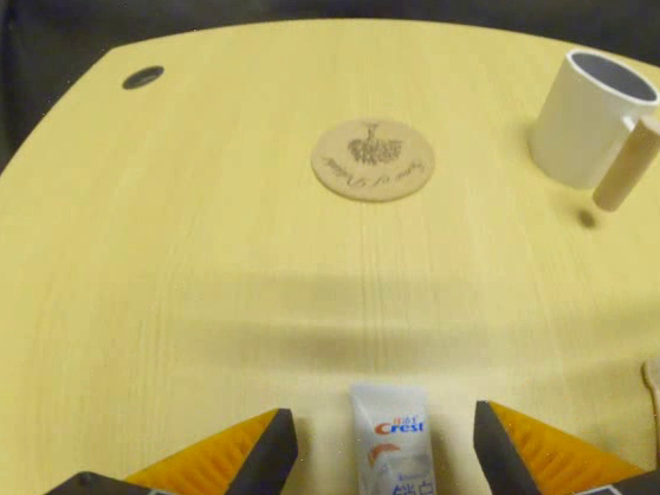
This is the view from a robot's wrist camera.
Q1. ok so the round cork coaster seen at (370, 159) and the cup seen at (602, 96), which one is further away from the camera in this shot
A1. round cork coaster

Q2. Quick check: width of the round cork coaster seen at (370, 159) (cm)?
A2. 9.3

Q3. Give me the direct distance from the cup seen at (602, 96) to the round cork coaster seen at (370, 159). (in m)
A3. 0.181

